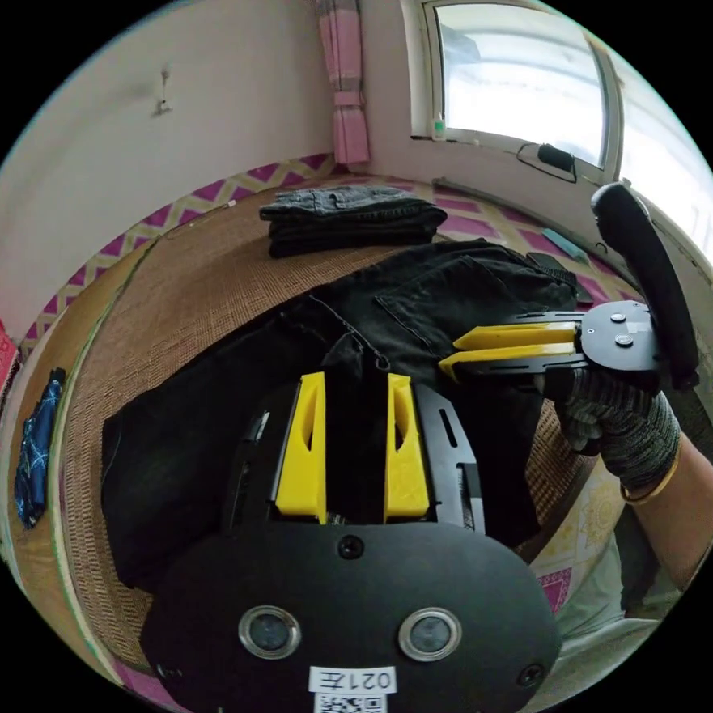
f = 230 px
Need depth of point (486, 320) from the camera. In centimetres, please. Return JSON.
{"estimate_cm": 32.6}
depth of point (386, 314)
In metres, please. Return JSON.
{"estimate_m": 0.335}
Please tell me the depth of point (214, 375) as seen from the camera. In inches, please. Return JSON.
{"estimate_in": 11.5}
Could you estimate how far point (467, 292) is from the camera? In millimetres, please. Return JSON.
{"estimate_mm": 372}
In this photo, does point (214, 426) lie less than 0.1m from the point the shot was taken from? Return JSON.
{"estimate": false}
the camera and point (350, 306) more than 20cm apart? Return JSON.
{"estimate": true}
